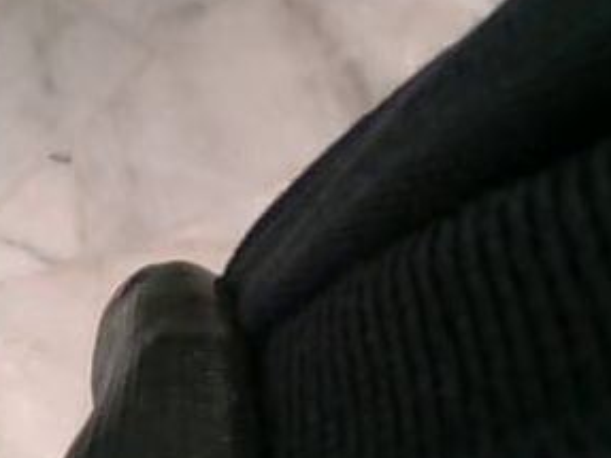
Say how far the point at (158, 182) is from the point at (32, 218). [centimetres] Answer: approximately 15.0 cm
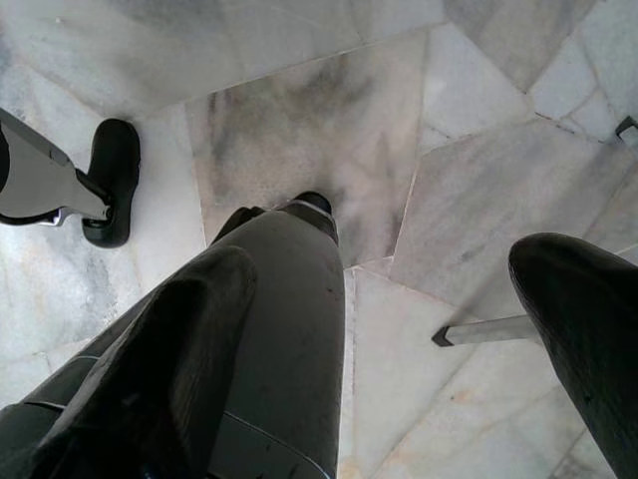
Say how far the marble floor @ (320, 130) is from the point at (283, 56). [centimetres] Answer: approximately 10.8 cm
